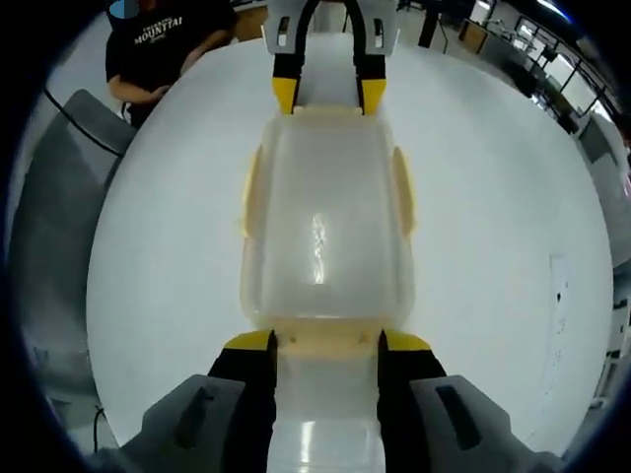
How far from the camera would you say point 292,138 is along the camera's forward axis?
0.165 metres

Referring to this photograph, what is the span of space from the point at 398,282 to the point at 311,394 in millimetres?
95

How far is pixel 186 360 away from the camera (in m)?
0.113

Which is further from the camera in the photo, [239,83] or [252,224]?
[239,83]

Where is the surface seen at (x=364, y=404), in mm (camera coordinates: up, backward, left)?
(-110, -106, -27)

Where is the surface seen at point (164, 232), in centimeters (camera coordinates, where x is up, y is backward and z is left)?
(0.7, -14.2, 13.8)

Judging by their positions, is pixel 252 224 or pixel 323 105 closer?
pixel 252 224

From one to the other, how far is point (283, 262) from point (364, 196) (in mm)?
73

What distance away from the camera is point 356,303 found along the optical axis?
126 mm

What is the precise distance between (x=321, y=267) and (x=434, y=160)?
0.137 metres

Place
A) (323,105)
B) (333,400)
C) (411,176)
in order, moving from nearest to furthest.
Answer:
1. (333,400)
2. (411,176)
3. (323,105)

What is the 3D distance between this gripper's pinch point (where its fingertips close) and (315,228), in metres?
0.067

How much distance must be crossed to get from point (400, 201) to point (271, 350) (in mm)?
129

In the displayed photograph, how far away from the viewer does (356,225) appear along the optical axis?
141 mm

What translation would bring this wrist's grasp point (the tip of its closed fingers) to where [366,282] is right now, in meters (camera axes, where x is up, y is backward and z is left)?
(0.028, -0.002, -0.016)

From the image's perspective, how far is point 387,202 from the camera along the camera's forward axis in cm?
14.6

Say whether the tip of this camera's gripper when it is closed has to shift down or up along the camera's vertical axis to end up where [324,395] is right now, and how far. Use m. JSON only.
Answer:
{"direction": "down", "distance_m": 0.046}

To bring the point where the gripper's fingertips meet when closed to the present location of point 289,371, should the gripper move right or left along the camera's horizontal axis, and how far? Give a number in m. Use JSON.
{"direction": "left", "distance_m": 0.033}

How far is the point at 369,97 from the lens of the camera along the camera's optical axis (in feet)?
0.466

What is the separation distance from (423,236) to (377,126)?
0.357ft

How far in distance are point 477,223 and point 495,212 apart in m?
0.032

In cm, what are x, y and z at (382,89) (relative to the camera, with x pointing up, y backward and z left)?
(12.5, -13.5, -4.8)

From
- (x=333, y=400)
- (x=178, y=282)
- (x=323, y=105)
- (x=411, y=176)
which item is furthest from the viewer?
(x=323, y=105)

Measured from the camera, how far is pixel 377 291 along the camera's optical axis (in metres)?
0.128

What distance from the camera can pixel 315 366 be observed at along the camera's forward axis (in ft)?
0.377

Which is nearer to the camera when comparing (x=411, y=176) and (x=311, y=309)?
(x=311, y=309)

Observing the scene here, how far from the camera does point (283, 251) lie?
136mm
